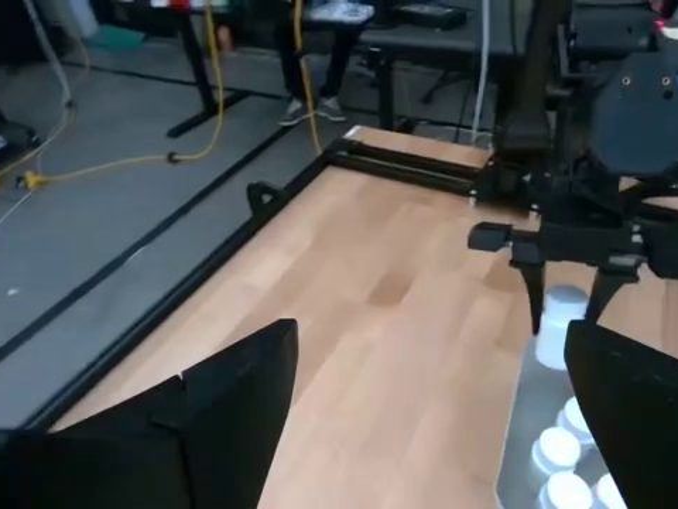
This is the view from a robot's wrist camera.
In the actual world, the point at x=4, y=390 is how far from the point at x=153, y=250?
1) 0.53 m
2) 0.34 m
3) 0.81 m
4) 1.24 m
3

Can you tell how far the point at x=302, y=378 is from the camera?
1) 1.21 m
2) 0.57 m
2

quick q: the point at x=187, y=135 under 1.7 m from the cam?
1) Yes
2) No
2

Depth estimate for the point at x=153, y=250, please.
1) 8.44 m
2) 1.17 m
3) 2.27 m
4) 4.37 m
3

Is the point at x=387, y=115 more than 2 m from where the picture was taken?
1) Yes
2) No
1

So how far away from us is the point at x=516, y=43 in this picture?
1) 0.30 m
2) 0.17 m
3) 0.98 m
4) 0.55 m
3

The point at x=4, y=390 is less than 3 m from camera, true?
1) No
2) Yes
2

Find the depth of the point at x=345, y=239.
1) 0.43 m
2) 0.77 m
2

